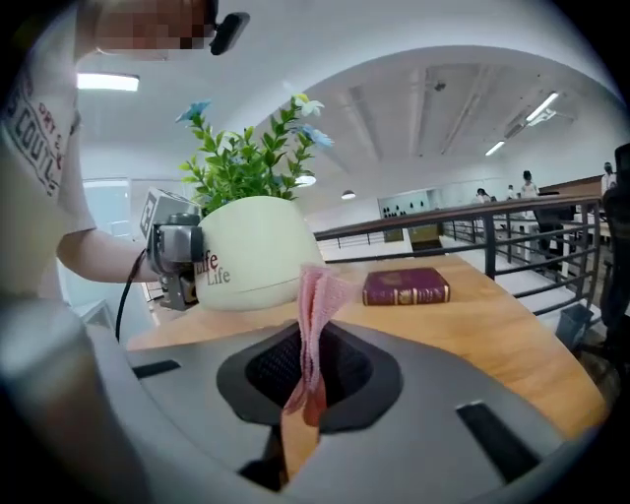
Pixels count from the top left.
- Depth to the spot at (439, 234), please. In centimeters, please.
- about 459.5 cm
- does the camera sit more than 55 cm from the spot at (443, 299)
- nope
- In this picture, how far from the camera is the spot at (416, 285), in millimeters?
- about 335 mm
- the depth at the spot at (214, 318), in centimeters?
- about 42.8 cm
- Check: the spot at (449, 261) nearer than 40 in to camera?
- yep
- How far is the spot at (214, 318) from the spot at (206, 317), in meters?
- about 0.045 m
